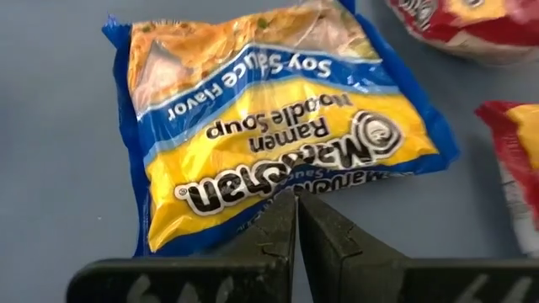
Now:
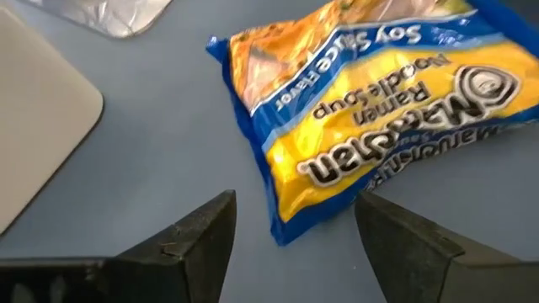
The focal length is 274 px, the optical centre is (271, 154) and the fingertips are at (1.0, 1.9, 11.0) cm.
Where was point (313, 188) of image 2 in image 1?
[190, 216]
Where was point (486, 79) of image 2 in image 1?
[378, 127]
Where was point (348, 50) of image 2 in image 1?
[257, 69]
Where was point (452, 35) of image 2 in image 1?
[358, 78]
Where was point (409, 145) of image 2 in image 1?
[304, 179]
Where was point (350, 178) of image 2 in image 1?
[234, 209]
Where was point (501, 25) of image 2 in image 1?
[398, 79]
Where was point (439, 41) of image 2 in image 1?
[345, 81]
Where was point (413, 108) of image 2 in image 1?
[311, 143]
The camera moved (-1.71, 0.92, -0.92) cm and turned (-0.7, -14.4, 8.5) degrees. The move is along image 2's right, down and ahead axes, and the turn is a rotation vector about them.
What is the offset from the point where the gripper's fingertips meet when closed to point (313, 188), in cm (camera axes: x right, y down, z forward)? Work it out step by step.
Match in image 1: (190, 216)
Lens distortion: small
With the camera's turn undone = (190, 216) rotated by (0.7, 14.4, -8.5) degrees = (270, 216)
Shift in x = 270 - 313 = -43 px
Pixels from centre = 270 - 271 = -1 px
Depth = (focal length * move right - pixels from centre * move ahead) / shift = (274 * (-1.71) - (-1) * (-0.92)) / (-43) = (-468.54 - 0.92) / (-43) = -469.46 / (-43) = 10.9 cm
Right of the camera = (x - centre x) * depth / focal length = (313 - 271) * 10.9 / 274 = 1.7 cm
Down from the camera = (y - centre y) * depth / focal length = (188 - 154) * 10.9 / 274 = 1.4 cm
From the fingertips = (right, down, depth) - fingertips = (1.7, 1.4, 10.9) - (1.0, 1.9, 11.0) = (0.7, -0.5, -0.1) cm
Would closing now pinch that exact spot? yes
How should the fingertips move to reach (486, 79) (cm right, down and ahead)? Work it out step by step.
Match in image 1: (378, 127)
Lens distortion: small
With the camera's turn undone = (378, 127) rotated by (0.7, 14.4, -8.5) degrees = (461, 96)
Shift in x = 461 - 486 = -25 px
Pixels from centre = 461 - 271 = 190 px
Depth = (focal length * move right - pixels from centre * move ahead) / shift = (274 * (-1.71) - 190 * (-0.92)) / (-25) = (-468.54 - (-174.8)) / (-25) = -293.74 / (-25) = 11.7 cm
Right of the camera: about 9.3 cm
Down from the camera: about -3.3 cm
From the fingertips = (right, down, depth) - fingertips = (9.3, -3.3, 11.7) - (1.0, 1.9, 11.0) = (8.3, -5.2, 0.7) cm
Would closing now pinch that exact spot? no
